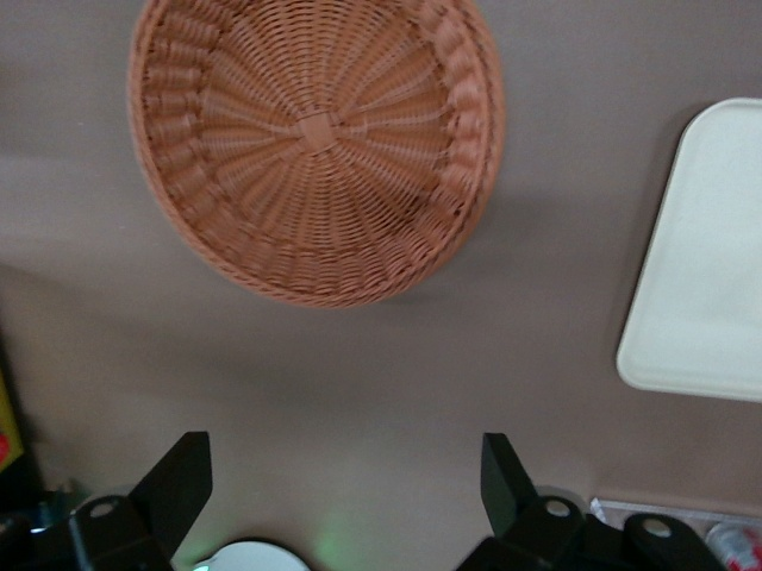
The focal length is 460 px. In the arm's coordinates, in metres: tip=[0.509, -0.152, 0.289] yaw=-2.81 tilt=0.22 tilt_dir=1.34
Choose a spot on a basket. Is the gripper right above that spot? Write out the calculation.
Basket: pixel (316, 143)
Where the gripper would land: (403, 249)
Gap right in the image ≈ -0.080 m
Gap up in the image ≈ 0.088 m
Image right, in the arm's axes = (cos(yaw), sin(yaw)) = (cos(-2.81), sin(-2.81)) = (-0.946, -0.326)
Image up, in the arm's axes = (-sin(yaw), cos(yaw)) = (0.326, -0.946)
Move = gap right × image right + gap up × image up = -0.080 × (-0.946, -0.326) + 0.088 × (0.326, -0.946) = (0.104, -0.057) m
Goal = tip + move = (0.509, -0.152) + (0.104, -0.057) = (0.613, -0.209) m
Distance to move = √(0.104² + (-0.057)²) = 0.119 m
Lined up (within 0.02 m)? 0.119 ≥ 0.02, so no
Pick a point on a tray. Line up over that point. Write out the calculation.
Tray: pixel (703, 287)
Where the gripper would land: (403, 249)
Gap right in the image ≈ 0.272 m
Gap up in the image ≈ -0.039 m
Image right, in the arm's axes = (cos(yaw), sin(yaw)) = (cos(-2.81), sin(-2.81)) = (-0.946, -0.326)
Image up, in the arm's axes = (-sin(yaw), cos(yaw)) = (0.326, -0.946)
Move = gap right × image right + gap up × image up = 0.272 × (-0.946, -0.326) + (-0.039) × (0.326, -0.946) = (-0.270, -0.052) m
Goal = tip + move = (0.509, -0.152) + (-0.270, -0.052) = (0.239, -0.204) m
Distance to move = √((-0.270)² + (-0.052)²) = 0.275 m
Already lined up (within 0.02 m)? 0.275 ≥ 0.02, so no
